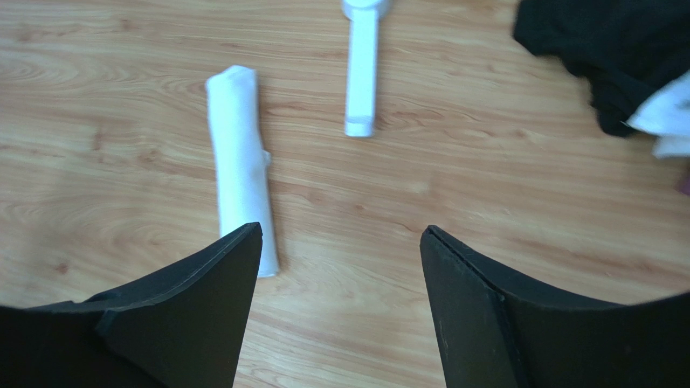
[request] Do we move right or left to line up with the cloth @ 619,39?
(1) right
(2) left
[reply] 1
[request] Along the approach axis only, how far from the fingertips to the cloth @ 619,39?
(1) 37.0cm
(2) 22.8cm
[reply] 2
